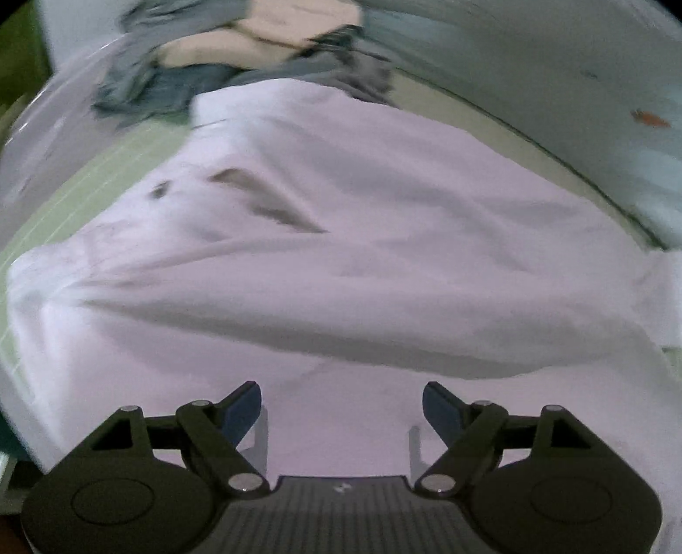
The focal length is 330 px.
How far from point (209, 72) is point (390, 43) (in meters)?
0.334

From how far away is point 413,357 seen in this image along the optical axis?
0.177 meters

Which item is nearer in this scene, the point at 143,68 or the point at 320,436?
the point at 320,436

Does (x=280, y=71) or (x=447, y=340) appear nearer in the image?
(x=447, y=340)

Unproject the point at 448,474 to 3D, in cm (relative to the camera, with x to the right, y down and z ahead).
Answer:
(2.4, 4.2, 5.9)

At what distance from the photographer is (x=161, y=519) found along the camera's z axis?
0.131 ft

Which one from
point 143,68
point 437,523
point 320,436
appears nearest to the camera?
point 437,523

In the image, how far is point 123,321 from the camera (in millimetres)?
184

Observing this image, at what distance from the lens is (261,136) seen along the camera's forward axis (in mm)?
253

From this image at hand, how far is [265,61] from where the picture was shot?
31.8 centimetres

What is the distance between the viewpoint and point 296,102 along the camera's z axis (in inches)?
11.09

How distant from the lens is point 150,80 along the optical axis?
11.52 inches

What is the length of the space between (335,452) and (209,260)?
0.138m

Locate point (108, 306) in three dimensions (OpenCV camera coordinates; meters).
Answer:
(-0.164, 0.016, 0.188)

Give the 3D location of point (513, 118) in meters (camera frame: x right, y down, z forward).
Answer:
(0.279, -0.266, 0.438)

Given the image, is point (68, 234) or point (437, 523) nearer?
point (437, 523)

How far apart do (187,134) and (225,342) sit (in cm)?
24.9

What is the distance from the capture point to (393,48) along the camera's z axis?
1.527 ft

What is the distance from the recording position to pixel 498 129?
0.434m

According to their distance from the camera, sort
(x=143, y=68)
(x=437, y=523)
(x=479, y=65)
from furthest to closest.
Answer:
(x=479, y=65), (x=143, y=68), (x=437, y=523)

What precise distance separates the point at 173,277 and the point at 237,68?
27.6 cm

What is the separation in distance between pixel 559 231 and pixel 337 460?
0.225 m

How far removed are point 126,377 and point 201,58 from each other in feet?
1.055
